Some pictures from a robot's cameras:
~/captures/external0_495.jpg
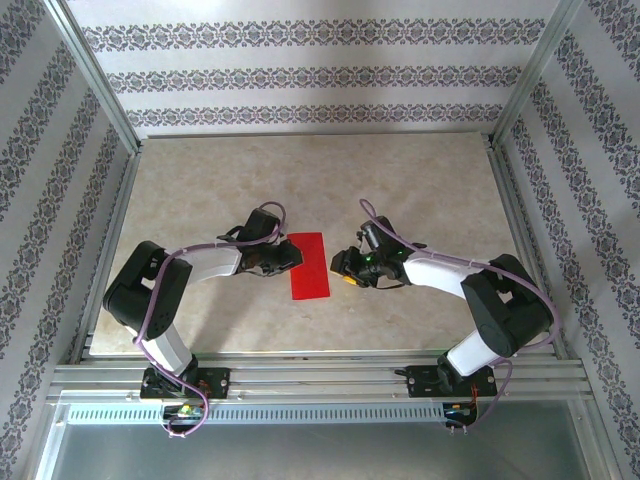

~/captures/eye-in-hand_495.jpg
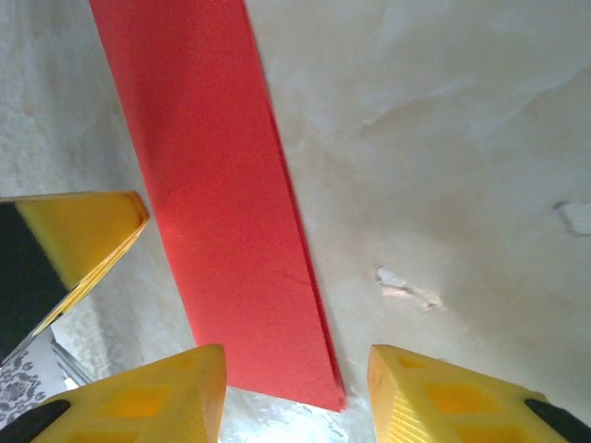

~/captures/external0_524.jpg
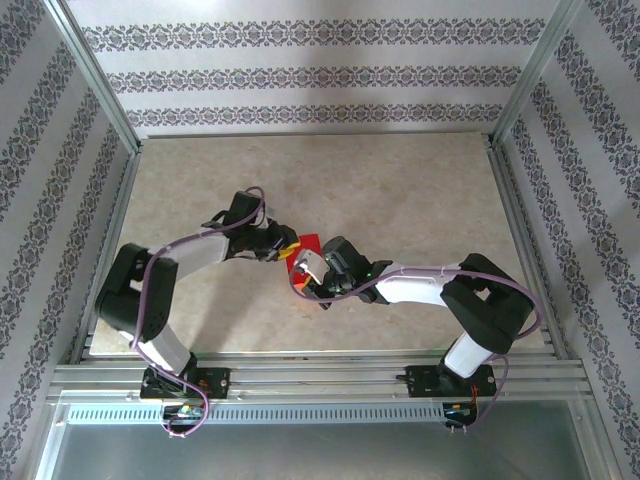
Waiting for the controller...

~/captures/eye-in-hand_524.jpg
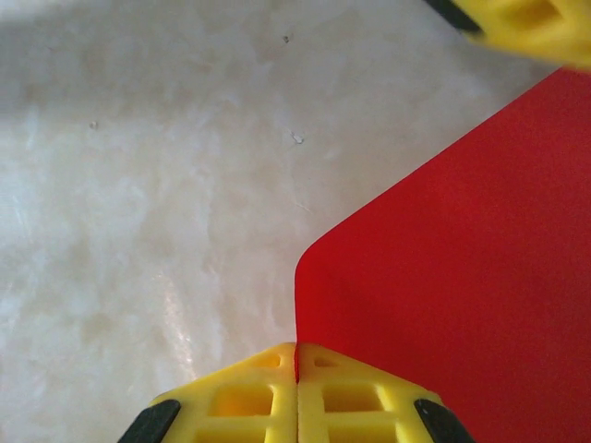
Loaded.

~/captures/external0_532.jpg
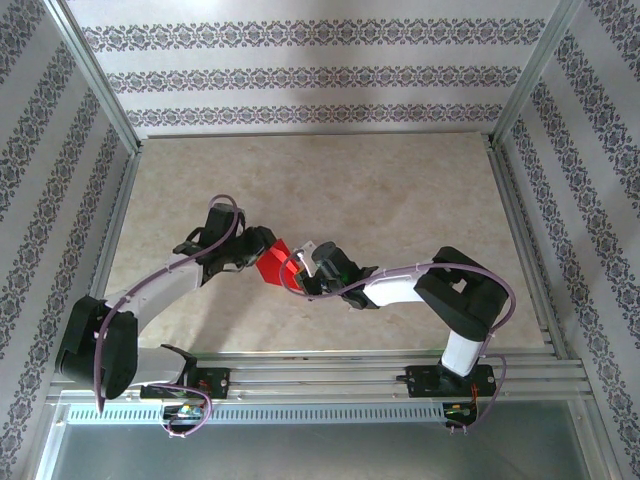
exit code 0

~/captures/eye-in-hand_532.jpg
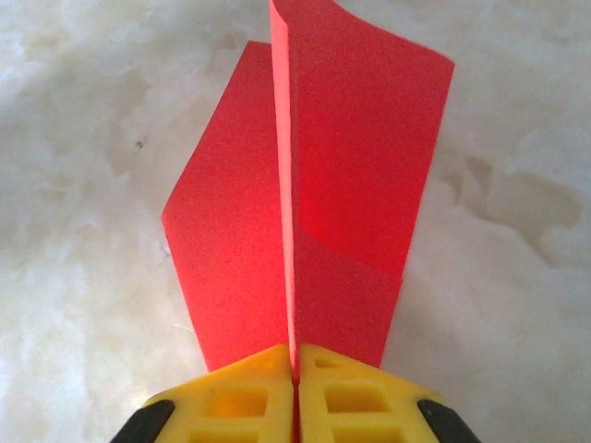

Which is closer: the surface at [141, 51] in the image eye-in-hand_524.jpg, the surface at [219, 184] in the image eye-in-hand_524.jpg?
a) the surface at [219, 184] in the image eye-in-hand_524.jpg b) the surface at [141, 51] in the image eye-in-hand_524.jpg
a

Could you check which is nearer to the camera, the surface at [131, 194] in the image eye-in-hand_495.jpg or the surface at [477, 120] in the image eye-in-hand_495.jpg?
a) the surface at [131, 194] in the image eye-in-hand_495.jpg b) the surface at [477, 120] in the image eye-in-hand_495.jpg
b

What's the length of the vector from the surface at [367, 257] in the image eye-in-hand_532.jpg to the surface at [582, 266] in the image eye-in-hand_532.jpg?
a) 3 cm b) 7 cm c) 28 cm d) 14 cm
b

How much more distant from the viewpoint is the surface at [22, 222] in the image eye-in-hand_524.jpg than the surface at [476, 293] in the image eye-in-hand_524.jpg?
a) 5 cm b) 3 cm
a

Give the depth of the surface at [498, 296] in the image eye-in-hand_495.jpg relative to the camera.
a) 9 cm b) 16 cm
a

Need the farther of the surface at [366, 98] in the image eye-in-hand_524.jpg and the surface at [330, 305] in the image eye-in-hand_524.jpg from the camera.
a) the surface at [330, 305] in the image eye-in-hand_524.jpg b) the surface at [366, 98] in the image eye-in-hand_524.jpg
b

